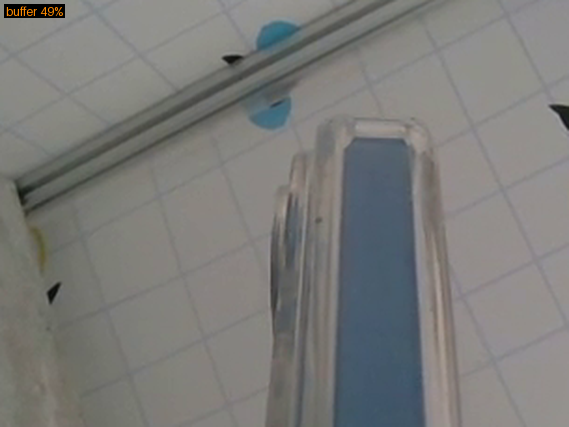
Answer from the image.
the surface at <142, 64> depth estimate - 28.7 in
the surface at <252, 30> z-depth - 29.2 in
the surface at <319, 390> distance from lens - 2.4 in
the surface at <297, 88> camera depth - 30.7 in
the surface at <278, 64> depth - 30.0 in
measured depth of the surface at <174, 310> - 29.7 in
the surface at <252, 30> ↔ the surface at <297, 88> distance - 3.0 in
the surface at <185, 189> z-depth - 30.9 in
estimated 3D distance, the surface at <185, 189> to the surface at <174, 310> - 5.1 in
